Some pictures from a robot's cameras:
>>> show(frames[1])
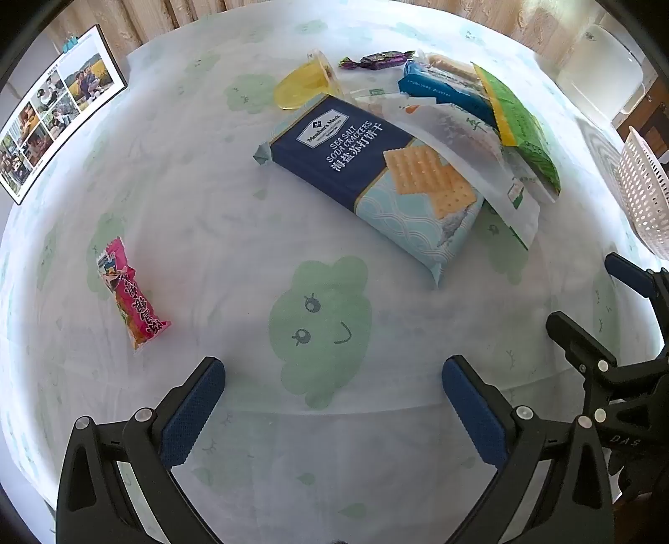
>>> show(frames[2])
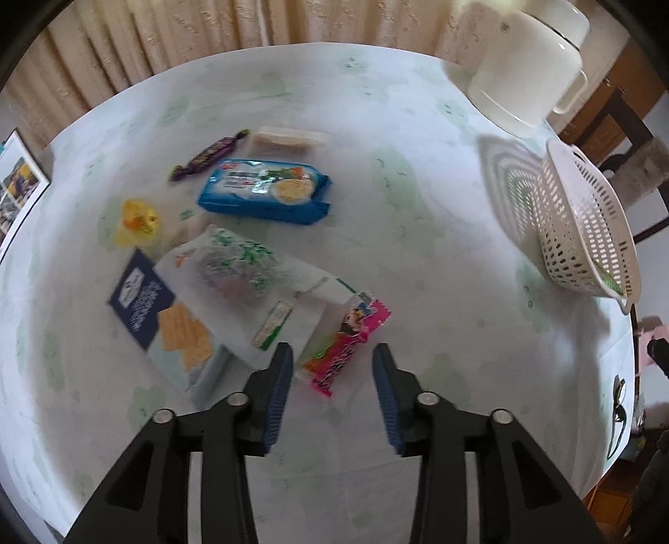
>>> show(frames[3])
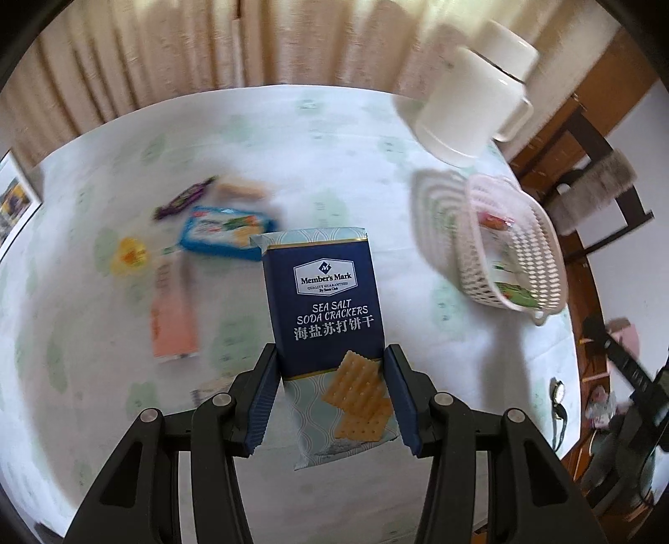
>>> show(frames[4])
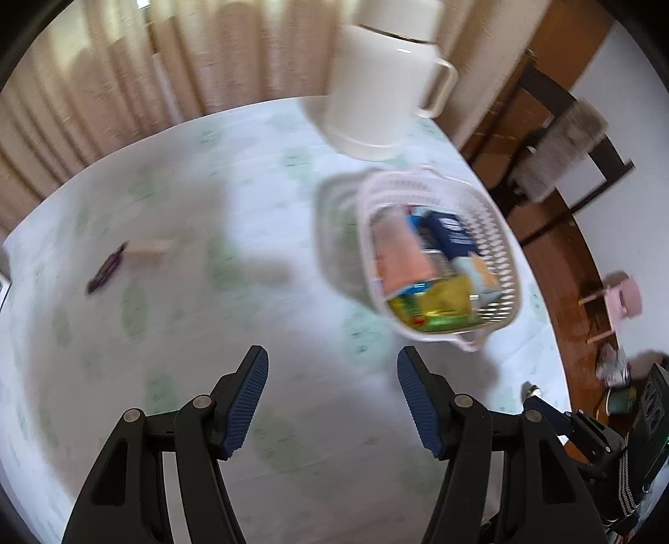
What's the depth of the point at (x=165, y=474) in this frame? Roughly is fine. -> 170 millimetres.
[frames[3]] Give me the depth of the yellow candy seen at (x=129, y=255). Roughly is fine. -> 192 millimetres.
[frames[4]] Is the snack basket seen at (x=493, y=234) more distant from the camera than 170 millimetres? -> Yes.
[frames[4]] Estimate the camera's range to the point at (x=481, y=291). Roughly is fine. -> 205 millimetres.
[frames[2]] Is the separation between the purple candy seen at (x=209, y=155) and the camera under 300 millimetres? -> Yes.
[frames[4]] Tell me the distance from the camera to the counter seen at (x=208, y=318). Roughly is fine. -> 234 millimetres.
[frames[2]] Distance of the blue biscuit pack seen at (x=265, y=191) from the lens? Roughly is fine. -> 166 millimetres.
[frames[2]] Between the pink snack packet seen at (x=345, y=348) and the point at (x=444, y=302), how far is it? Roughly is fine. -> 81 millimetres.
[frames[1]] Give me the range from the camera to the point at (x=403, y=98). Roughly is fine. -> 120 millimetres.
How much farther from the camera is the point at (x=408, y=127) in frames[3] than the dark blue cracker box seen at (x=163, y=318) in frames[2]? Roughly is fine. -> 216 millimetres.
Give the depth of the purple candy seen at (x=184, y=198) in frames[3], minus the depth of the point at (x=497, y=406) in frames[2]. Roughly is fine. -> 85 millimetres.
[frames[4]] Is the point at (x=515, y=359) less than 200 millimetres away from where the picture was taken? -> No.
